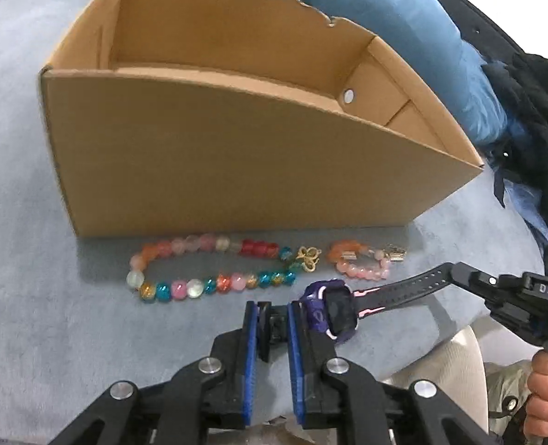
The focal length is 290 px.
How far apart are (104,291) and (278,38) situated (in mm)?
293

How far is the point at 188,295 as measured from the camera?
0.500 feet

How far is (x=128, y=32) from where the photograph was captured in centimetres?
20.6

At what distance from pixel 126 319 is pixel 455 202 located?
1.507 feet

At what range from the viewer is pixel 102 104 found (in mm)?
74

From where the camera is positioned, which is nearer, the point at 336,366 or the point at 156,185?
the point at 336,366

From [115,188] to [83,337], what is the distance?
8.0 centimetres

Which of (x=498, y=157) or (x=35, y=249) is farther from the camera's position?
(x=498, y=157)

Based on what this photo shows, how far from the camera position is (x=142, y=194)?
0.400ft

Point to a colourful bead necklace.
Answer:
(203, 270)

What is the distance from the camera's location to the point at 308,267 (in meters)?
0.202

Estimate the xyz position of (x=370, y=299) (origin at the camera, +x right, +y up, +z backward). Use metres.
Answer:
(0.072, -0.057, -0.199)

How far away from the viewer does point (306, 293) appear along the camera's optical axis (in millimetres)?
181

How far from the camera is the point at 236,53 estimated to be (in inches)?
10.74

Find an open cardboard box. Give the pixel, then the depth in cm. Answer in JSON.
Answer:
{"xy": [249, 163], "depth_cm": 12.4}

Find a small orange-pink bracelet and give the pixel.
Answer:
(360, 258)

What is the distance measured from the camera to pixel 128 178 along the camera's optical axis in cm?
11.0

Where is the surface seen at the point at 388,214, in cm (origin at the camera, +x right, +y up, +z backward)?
(9.9, 0.8, -23.1)

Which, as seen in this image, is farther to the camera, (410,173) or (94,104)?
(410,173)
